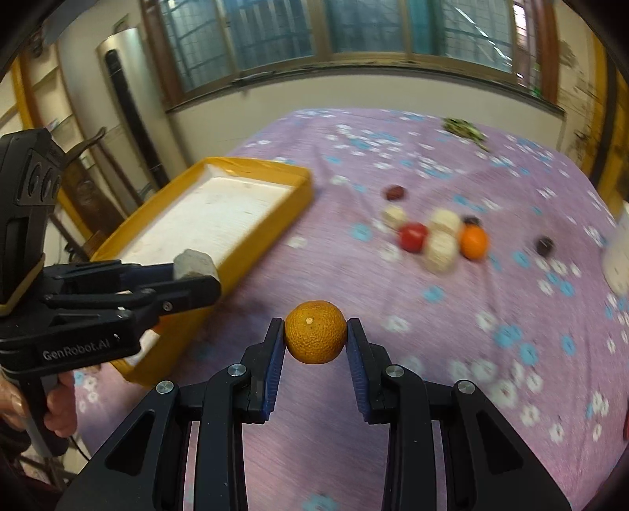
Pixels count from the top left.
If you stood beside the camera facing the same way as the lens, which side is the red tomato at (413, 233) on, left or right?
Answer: right
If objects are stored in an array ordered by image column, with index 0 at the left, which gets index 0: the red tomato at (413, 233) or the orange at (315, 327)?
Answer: the orange
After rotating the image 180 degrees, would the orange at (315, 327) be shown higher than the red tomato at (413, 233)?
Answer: yes
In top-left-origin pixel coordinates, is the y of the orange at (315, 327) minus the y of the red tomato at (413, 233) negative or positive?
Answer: positive
